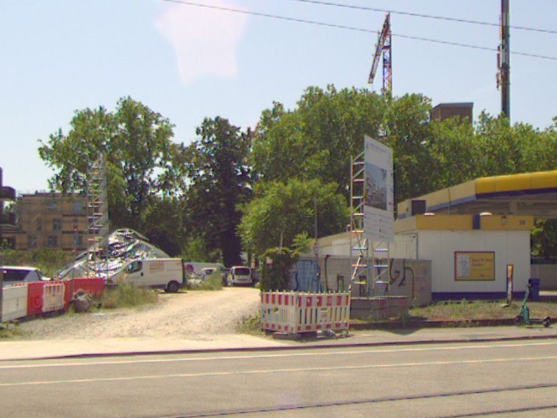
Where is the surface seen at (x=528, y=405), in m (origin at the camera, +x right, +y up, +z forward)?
(2.85, -2.15, 9.33)

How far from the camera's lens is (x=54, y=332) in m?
19.7

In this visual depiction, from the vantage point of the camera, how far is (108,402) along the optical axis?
954cm

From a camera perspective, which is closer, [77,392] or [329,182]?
[77,392]

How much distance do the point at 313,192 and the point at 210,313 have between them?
39811 millimetres

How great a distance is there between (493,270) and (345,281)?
512 inches

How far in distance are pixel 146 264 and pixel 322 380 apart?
3630 cm

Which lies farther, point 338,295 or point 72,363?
point 338,295

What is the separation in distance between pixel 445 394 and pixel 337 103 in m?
67.3

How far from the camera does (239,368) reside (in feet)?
41.9

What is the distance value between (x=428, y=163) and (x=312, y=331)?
5629cm

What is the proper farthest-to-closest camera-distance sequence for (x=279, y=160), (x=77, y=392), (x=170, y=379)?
(x=279, y=160) → (x=170, y=379) → (x=77, y=392)

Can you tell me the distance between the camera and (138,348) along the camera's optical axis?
17315 mm

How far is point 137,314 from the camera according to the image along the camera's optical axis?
25.1 m

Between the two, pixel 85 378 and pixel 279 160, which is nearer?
pixel 85 378

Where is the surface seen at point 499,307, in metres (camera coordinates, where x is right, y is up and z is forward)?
(7.08, -3.03, 26.42)

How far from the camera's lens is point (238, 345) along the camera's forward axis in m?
17.7

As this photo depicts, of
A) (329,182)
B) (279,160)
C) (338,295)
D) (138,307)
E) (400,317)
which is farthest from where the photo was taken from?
(279,160)

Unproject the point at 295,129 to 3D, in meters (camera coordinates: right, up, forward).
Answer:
(1.54, 7.08, 77.40)

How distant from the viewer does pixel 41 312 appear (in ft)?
85.8

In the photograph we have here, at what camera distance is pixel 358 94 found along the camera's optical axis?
78.2 meters

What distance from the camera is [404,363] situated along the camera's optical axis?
1337cm

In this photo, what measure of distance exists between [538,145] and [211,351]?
65897mm
